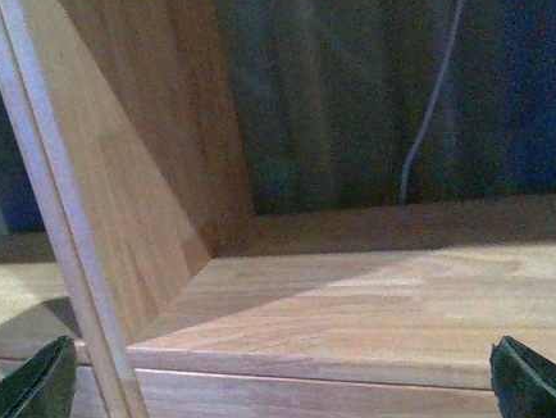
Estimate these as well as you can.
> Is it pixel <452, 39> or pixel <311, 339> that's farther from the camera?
pixel <452, 39>
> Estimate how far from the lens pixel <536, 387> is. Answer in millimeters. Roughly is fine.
87 millimetres
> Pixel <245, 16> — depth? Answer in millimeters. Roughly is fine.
628 millimetres
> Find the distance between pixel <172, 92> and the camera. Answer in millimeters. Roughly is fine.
468 millimetres
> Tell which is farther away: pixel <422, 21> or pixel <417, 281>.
pixel <422, 21>
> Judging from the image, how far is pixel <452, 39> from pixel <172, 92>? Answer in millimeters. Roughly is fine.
311 millimetres
